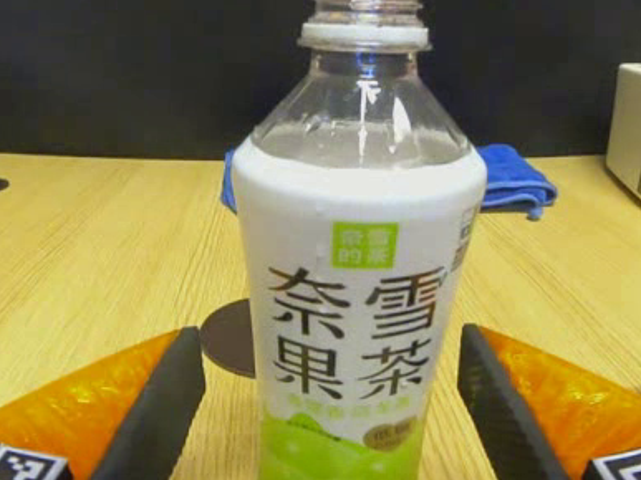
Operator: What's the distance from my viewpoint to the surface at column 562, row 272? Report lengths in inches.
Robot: 14.2 in
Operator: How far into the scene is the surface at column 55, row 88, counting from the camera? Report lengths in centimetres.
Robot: 59.1 cm
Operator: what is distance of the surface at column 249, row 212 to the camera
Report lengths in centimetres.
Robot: 11.7 cm
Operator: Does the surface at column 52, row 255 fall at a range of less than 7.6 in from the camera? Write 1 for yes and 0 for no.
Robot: 0
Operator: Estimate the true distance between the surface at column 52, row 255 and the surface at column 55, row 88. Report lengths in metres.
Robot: 0.324 m
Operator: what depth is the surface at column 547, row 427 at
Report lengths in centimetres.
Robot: 10.2 cm
